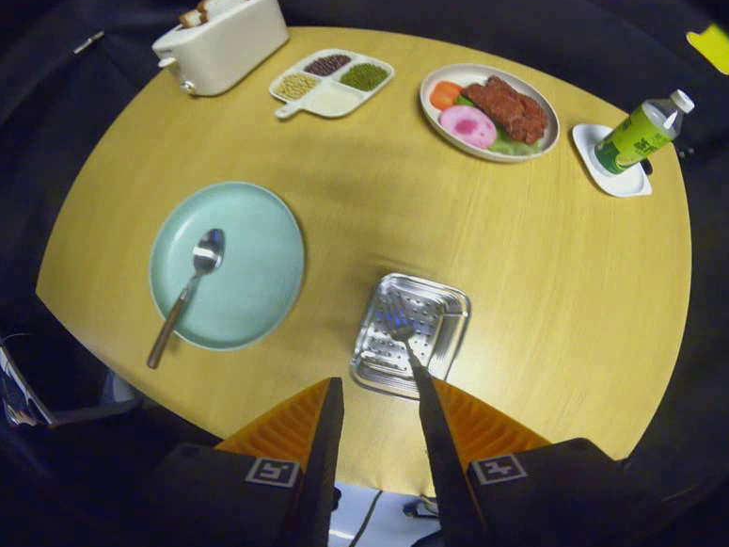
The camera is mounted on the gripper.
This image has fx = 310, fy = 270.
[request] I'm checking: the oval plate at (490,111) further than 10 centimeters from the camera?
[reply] Yes
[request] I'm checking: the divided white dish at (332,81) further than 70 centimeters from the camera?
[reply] No
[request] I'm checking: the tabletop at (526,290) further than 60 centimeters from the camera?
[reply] No
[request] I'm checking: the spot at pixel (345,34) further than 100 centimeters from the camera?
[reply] No
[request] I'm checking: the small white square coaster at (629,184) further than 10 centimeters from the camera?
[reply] Yes
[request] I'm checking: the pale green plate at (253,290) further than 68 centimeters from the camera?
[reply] No
